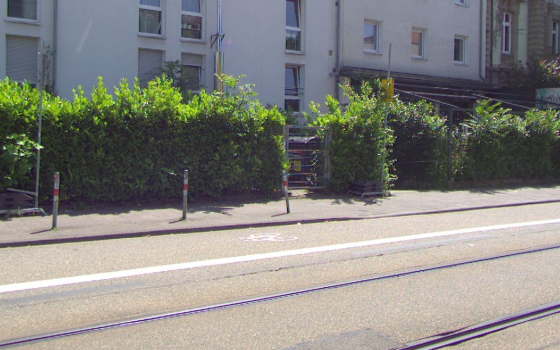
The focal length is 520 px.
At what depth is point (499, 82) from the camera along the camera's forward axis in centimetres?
3165

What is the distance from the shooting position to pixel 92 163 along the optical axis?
10279mm

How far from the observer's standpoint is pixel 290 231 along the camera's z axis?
8.70 metres

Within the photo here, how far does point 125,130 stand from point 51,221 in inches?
120

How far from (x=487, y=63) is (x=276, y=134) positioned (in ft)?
66.7

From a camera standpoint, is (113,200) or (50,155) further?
(113,200)

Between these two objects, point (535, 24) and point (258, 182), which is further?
point (535, 24)

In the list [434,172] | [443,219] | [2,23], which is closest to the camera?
[443,219]

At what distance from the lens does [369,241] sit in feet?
25.6

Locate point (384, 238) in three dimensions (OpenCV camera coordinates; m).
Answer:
(1.51, 0.88, 8.17)

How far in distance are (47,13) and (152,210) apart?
336 inches

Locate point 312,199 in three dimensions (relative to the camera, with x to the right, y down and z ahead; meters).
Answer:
(0.75, 0.55, 13.05)

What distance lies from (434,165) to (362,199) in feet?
17.1

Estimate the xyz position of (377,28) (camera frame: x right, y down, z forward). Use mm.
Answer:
(4317, -6331, 24107)

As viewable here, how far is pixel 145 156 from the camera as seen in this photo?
433 inches

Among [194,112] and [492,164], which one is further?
[492,164]

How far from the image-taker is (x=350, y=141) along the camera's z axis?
14.8m

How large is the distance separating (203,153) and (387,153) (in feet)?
29.0

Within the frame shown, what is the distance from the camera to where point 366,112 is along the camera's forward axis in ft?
51.2

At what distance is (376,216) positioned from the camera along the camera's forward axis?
1101 cm

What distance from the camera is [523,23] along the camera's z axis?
104 ft

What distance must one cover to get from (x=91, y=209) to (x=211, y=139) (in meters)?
3.46

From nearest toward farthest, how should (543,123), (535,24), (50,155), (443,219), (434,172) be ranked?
(50,155)
(443,219)
(434,172)
(543,123)
(535,24)
